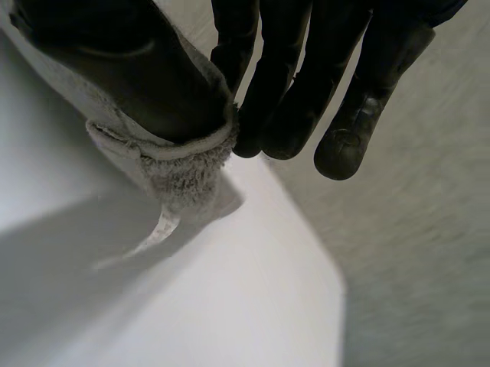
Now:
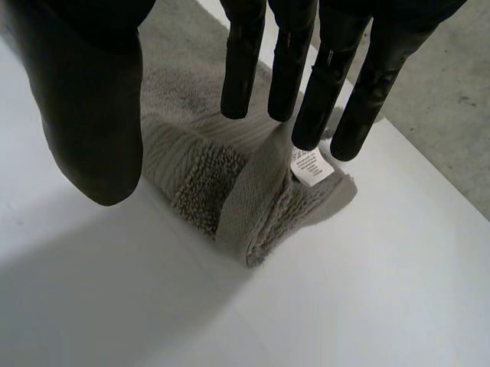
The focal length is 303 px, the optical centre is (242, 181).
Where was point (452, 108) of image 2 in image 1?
[320, 174]
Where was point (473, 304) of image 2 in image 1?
[306, 337]
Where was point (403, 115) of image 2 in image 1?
[286, 172]
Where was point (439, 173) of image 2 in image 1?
[306, 223]
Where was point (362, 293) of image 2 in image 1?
[219, 336]
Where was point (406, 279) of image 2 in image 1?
[258, 321]
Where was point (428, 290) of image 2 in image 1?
[274, 329]
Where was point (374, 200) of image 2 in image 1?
[246, 252]
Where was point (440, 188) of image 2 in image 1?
[304, 237]
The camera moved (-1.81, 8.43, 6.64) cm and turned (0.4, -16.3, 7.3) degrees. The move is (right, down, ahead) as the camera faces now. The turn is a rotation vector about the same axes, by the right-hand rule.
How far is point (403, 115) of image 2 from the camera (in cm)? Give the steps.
Same point in image 1: (286, 172)
Lens distortion: small
With the camera's turn undone = (286, 172) rotated by (-0.4, 16.3, -7.3) degrees = (379, 162)
Parallax in y = 162 - 115 = 47 px
Pixels from centre = 162 - 181 = -19 px
Depth = (focal length * move down - pixels from centre * move ahead) / parallax = (303 * 8.43 - (-19) * 6.64) / 47 = (2554.29 - (-126.16)) / 47 = 2680.45 / 47 = 57.0 cm
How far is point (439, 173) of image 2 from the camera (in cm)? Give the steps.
Same point in image 1: (306, 223)
Lens distortion: small
With the camera's turn undone = (306, 223) rotated by (-0.4, 16.3, -7.3) degrees = (410, 215)
Parallax in y = 215 - 173 = 42 px
Pixels from centre = 215 - 181 = 34 px
Depth = (focal length * move down - pixels from centre * move ahead) / parallax = (303 * 8.43 - 34 * 6.64) / 42 = (2554.29 - 225.76) / 42 = 2328.53 / 42 = 55.4 cm
